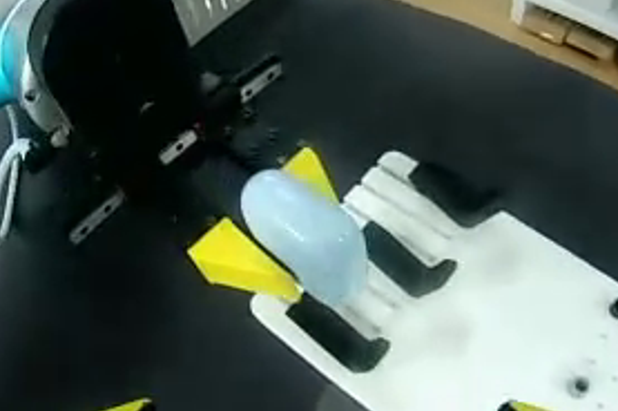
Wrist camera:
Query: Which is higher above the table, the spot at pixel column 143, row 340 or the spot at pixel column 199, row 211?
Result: It's the spot at pixel column 199, row 211.
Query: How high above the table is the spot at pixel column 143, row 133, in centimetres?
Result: Its height is 14.1 cm.
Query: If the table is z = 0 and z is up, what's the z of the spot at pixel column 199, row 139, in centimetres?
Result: It's 12.8 cm up.
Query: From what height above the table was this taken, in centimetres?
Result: It's 28.1 cm up.
